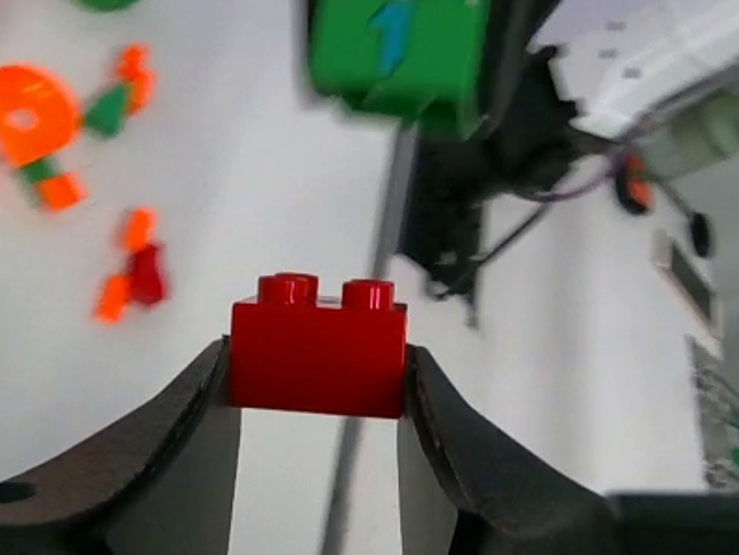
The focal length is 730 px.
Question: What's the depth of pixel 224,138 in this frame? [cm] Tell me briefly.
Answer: Close to 46.9 cm.

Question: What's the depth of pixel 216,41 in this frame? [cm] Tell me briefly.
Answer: Close to 49.3 cm.

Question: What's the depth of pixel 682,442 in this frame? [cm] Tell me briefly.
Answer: Close to 80.6 cm.

